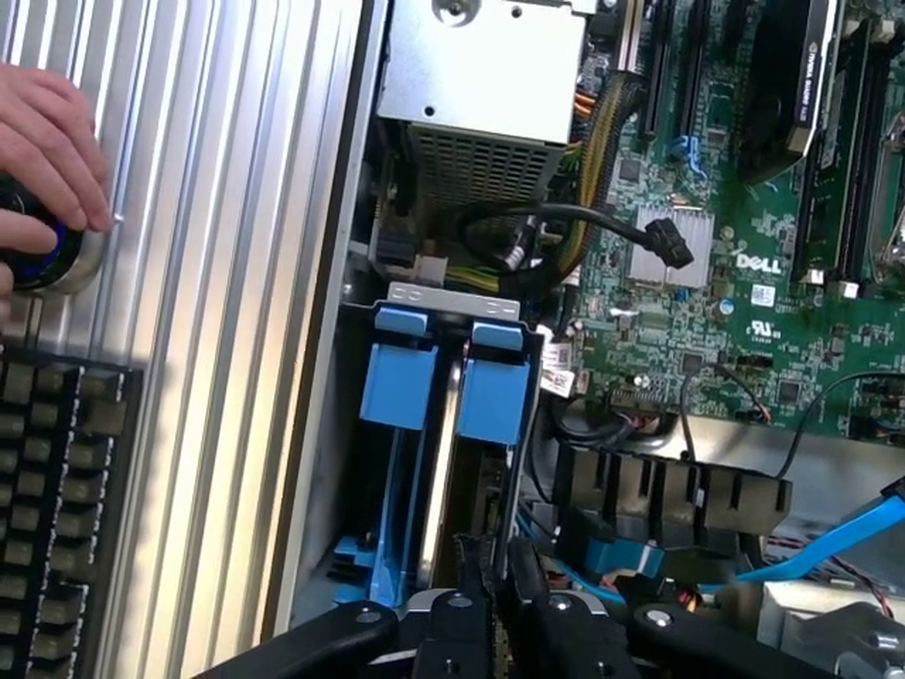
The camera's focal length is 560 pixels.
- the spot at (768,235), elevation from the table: 1.6 centimeters
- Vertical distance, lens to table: 34.5 centimeters
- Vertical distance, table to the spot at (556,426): 2.4 centimeters
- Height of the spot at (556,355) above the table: 8.3 centimeters
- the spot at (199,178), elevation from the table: 0.0 centimeters
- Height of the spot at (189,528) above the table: 0.0 centimeters
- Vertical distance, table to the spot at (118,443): 2.0 centimeters
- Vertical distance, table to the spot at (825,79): 8.9 centimeters
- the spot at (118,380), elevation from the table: 2.8 centimeters
